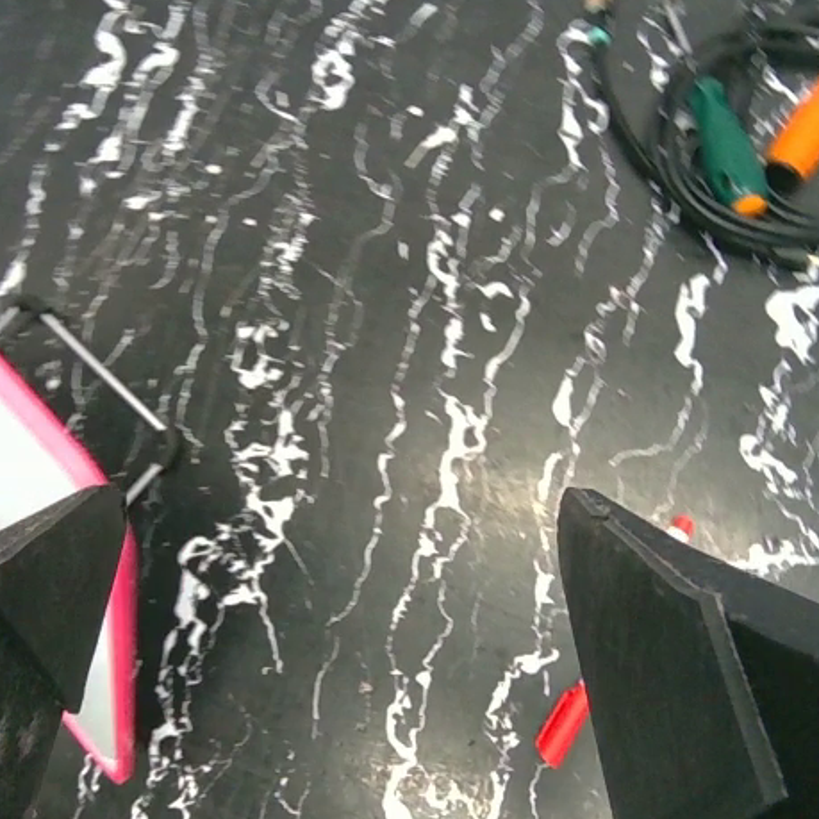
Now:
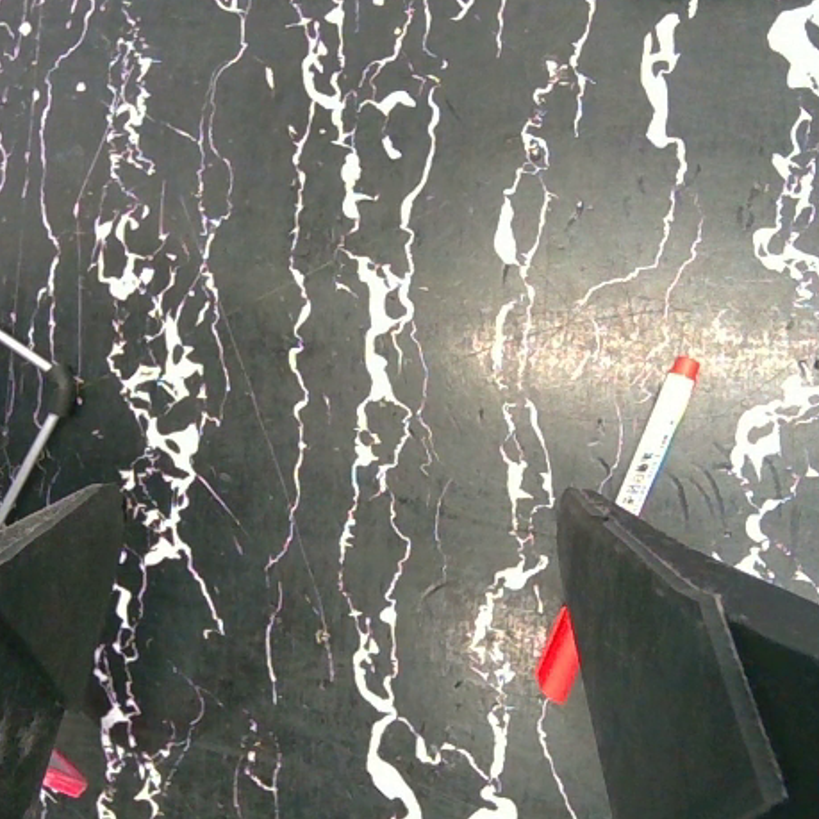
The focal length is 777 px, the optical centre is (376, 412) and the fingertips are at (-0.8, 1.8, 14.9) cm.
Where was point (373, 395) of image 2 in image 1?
[442, 502]
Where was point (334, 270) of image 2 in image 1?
[427, 401]
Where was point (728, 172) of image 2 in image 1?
[729, 392]
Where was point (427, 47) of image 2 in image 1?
[527, 258]
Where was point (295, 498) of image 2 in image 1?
[363, 571]
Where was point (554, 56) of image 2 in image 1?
[617, 285]
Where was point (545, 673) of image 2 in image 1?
[545, 742]
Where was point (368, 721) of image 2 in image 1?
[391, 765]
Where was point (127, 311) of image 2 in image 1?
[252, 398]
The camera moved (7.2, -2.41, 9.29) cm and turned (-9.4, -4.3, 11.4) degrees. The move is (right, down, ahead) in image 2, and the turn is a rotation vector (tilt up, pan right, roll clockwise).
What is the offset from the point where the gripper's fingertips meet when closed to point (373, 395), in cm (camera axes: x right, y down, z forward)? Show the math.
Match in image 1: (442, 502)
Lens distortion: small
With the camera's turn undone = (442, 502) rotated by (9.4, 4.3, -11.4) degrees = (505, 354)
Shift in x = 505 − 373 = 132 px
Pixels from centre = 505 − 376 = 129 px
Depth = (focal length × move right − pixels from centre × move ahead) ÷ shift = (777 × 7.2 − 129 × 9.29) ÷ 132 = (5594.4 − 1198.41) ÷ 132 = 4395.99 ÷ 132 = 33.3 cm
Right of the camera = (x − centre x) × depth ÷ focal length = (373 − 376) × 33.3 ÷ 777 = -0.1 cm
Down from the camera = (y − centre y) × depth ÷ focal length = (395 − 412) × 33.3 ÷ 777 = -0.7 cm
From the fingertips = (right, down, depth) − fingertips = (-0.1, -0.7, 33.3) − (-0.8, 1.8, 14.9) = (0.7, -2.5, 18.4) cm
Between the fingers? no
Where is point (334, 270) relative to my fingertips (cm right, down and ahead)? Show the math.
Match in image 1: (427, 401)
Lens distortion: small
With the camera's turn undone = (427, 401) rotated by (9.4, 4.3, -11.4) degrees = (471, 256)
Shift in x = 471 − 334 = 137 px
Pixels from centre = 471 − 376 = 95 px
Depth = (focal length × move right − pixels from centre × move ahead) ÷ shift = (777 × 7.2 − 95 × 9.29) ÷ 137 = (5594.4 − 882.55) ÷ 137 = 4711.85 ÷ 137 = 34.4 cm
Right of the camera = (x − centre x) × depth ÷ focal length = (334 − 376) × 34.4 ÷ 777 = -1.9 cm
Down from the camera = (y − centre y) × depth ÷ focal length = (270 − 412) × 34.4 ÷ 777 = -6.3 cm
From the fingertips = (right, down, depth) − fingertips = (-1.9, -6.3, 34.4) − (-0.8, 1.8, 14.9) = (-1.1, -8.1, 19.5) cm
Between the fingers? no
